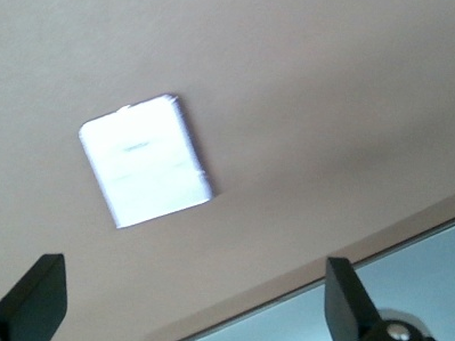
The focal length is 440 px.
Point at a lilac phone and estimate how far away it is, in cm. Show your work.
Pixel: (143, 161)
Edges: (124, 107), (165, 215)
Span in the image = √((165 − 124)² + (215 − 107)²) = 116 px
Real span ≈ 8.8 cm
Distance = focal length × real span / span in the image = 440 × 8.8 / 116 = 33.4 cm
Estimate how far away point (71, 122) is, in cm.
33.9
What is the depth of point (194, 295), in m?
0.354
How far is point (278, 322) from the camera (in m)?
0.347
